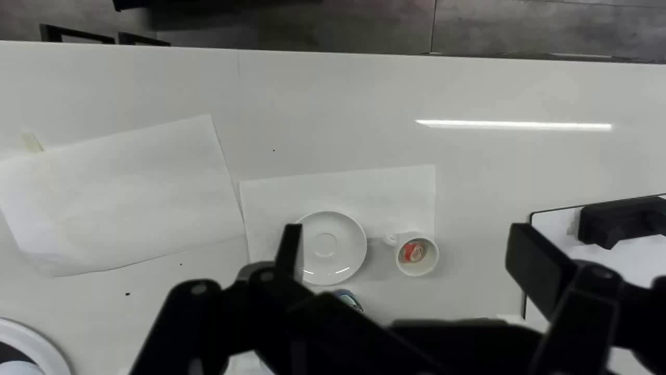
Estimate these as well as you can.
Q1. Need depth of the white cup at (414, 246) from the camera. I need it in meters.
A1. 0.555 meters

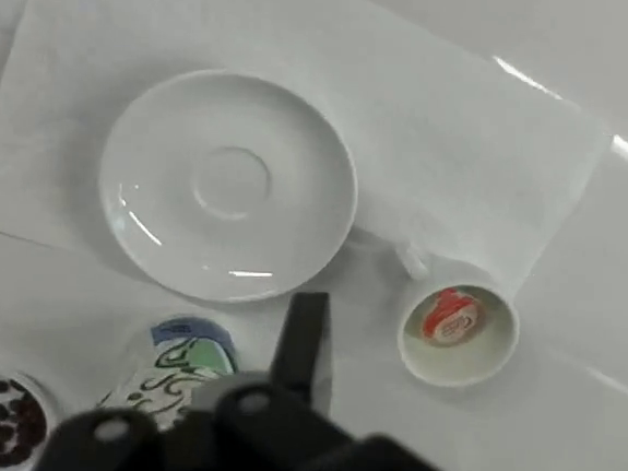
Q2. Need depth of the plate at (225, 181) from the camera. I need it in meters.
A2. 0.395 meters

